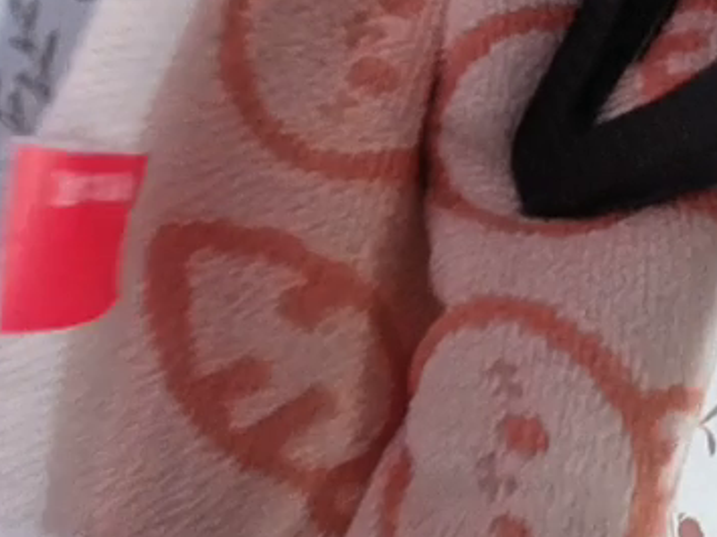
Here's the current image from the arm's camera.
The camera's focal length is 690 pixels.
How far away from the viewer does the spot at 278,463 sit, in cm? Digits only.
11
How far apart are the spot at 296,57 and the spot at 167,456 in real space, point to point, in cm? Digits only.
7
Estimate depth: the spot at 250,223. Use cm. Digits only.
11
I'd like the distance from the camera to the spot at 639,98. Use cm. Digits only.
9
